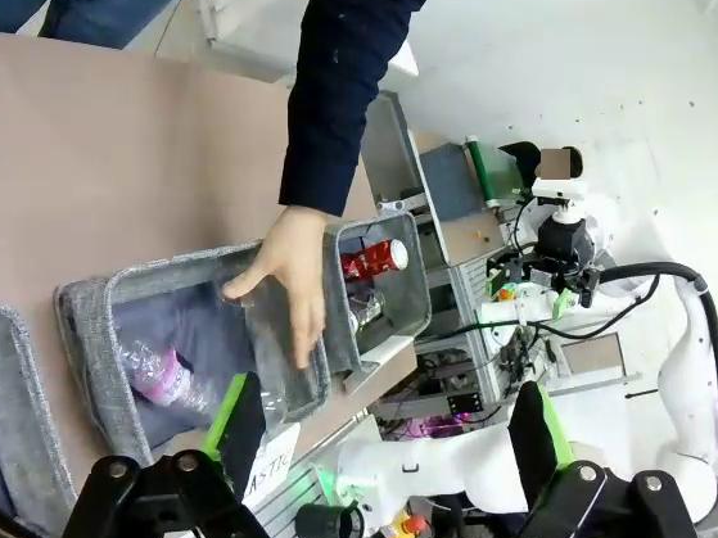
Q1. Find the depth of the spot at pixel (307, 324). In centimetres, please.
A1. Approximately 50.9 centimetres.

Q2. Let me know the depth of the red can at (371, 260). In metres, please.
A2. The camera is 0.771 metres from the red can at (371, 260).

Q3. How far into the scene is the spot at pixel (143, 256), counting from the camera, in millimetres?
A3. Roughly 501 millimetres from the viewpoint.

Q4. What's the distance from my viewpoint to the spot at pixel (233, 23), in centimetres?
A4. It's 191.8 centimetres away.

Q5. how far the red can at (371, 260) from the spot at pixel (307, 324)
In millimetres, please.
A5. It comes to 284 millimetres.

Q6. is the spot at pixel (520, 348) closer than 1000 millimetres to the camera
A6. No.

